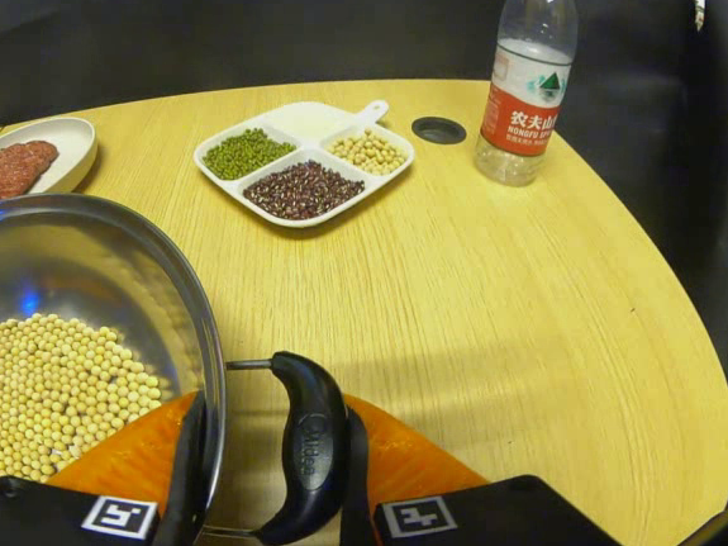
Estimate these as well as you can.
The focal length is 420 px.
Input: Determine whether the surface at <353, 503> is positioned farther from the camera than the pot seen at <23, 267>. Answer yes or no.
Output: no
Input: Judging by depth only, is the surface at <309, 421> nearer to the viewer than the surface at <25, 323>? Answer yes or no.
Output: yes
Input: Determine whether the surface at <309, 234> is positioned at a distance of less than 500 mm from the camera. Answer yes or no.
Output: yes
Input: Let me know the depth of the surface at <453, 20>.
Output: Its depth is about 448 mm.
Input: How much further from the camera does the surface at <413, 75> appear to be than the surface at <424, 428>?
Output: By about 317 mm.
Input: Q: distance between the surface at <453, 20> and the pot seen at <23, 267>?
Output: About 577 mm.
